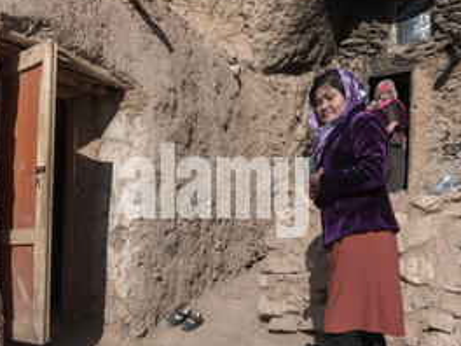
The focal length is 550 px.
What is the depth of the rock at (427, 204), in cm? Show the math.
Opposite edges: (410, 203), (443, 203)
True span ≈ 23.7 cm
Span in the image = 443 - 410 = 33 px
Depth = focal length * true span / span in the image = 550 * 23.7 / 33 = 395.0 cm
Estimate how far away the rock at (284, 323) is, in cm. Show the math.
Opposite edges: (267, 322), (301, 323)
True span ≈ 26.2 cm
Span in the image = sqrt((301 - 267)^2 + (323 - 322)^2) = 34 px
Depth = focal length * true span / span in the image = 550 * 26.2 / 34 = 423.8 cm
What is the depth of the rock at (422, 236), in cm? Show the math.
Opposite edges: (397, 242), (441, 221)
True span ≈ 34.0 cm
Span in the image = sqrt((441 - 397)^2 + (242 - 221)^2) = 49 px
Depth = focal length * true span / span in the image = 550 * 34.0 / 49 = 381.6 cm
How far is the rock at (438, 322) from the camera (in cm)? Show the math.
Opposite edges: (421, 321), (455, 325)
True span ≈ 21.5 cm
Span in the image = sqrt((455 - 421)^2 + (325 - 321)^2) = 34 px
Depth = focal length * true span / span in the image = 550 * 21.5 / 34 = 347.8 cm
